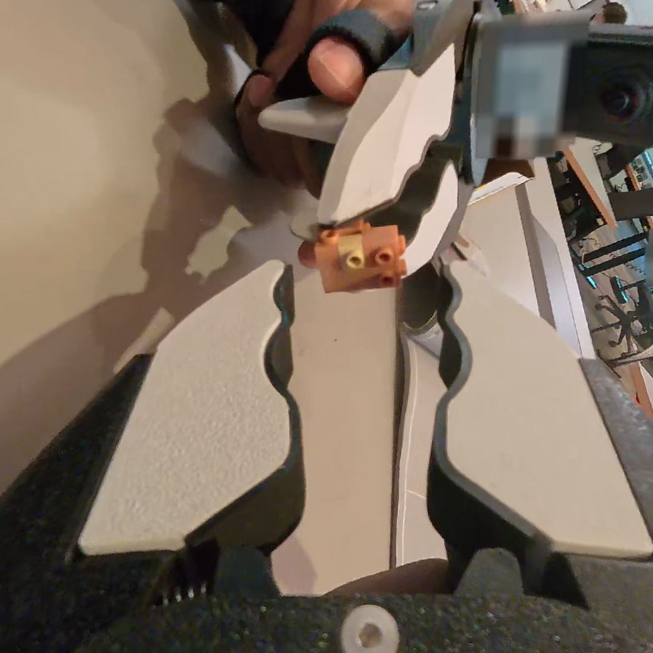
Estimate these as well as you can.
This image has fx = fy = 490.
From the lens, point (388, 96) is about 141 millimetres away.
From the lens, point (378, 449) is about 255 millimetres away.
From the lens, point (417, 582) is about 214 millimetres away.
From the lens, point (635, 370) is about 1604 millimetres away.
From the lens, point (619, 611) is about 55 millimetres away.
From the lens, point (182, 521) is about 67 millimetres away.
